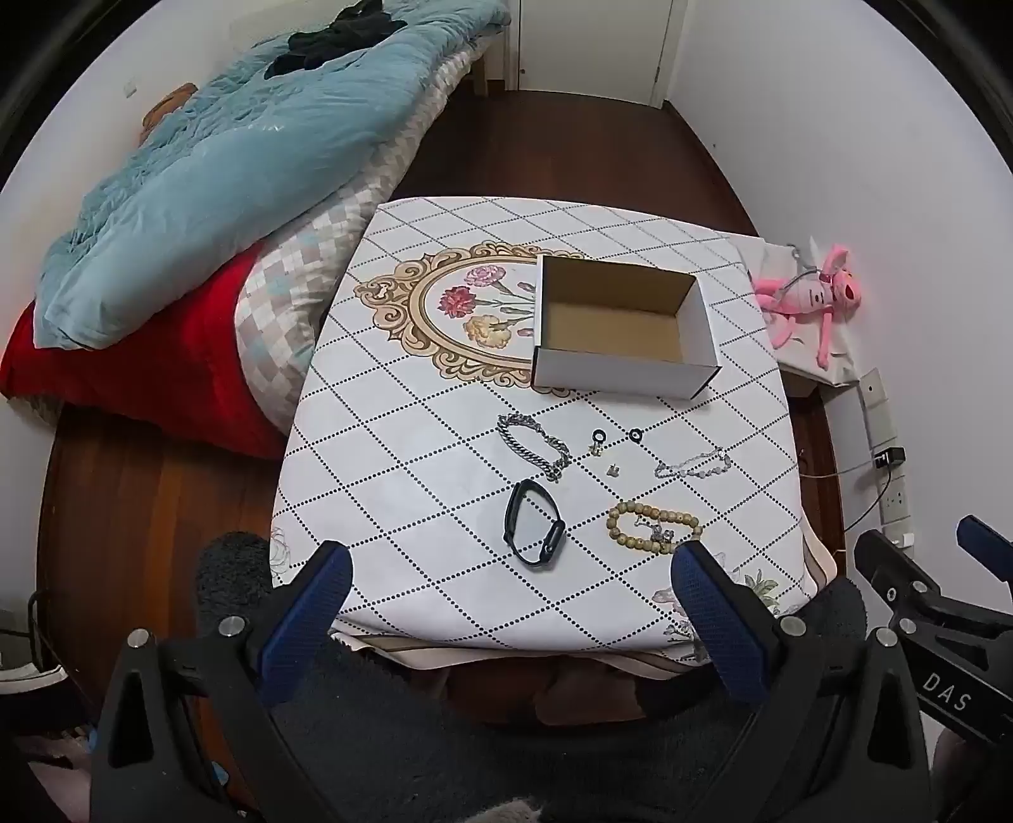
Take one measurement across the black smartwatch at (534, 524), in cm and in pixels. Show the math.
Actual size ~ 5.4 cm
Opposite edges: (506, 514), (563, 535)
Size in the image = sqrt((563 - 506)**2 + (535 - 514)**2) = 61 px
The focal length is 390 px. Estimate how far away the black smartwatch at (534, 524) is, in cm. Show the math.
Depth = focal length * actual size / size in the image = 390 * 5.4 / 61 = 34.5 cm
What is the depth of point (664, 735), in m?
0.249
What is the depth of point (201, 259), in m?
0.340
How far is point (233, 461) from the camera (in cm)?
79.2
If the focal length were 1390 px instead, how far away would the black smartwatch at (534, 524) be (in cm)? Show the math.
Depth = focal length * actual size / size in the image = 1390 * 5.4 / 61 = 123.0 cm
